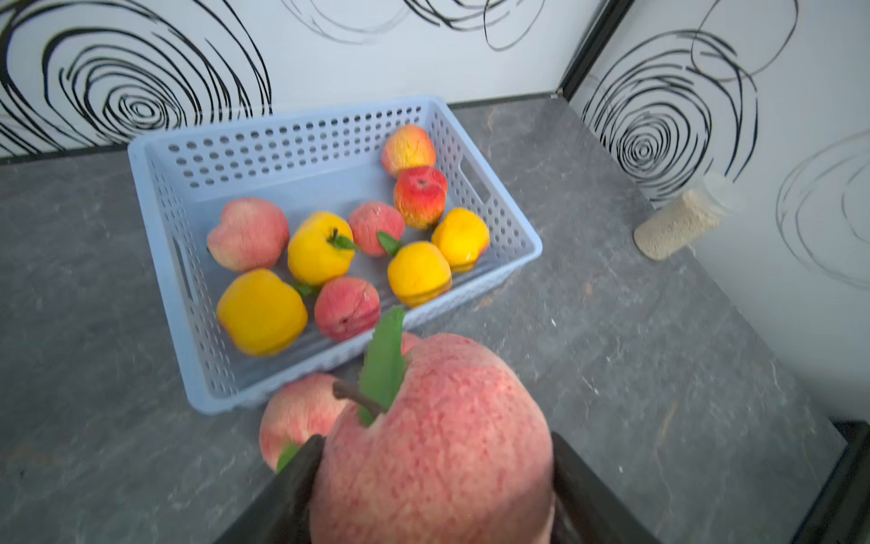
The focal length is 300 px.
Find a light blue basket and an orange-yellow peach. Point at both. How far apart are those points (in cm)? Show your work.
Light blue basket: at (303, 161), depth ≈ 38.7 cm
Orange-yellow peach: at (409, 150), depth ≈ 38.7 cm
Offset across the image ≈ 13.5 cm
Depth offset = 38.7 - 38.7 = 0.0 cm
Distance = sqrt(offset across the image^2 + depth offset^2) = sqrt(13.5^2 + 0.0^2) = 13.5 cm
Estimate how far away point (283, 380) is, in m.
0.228
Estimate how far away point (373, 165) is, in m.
0.436
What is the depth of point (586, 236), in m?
0.488
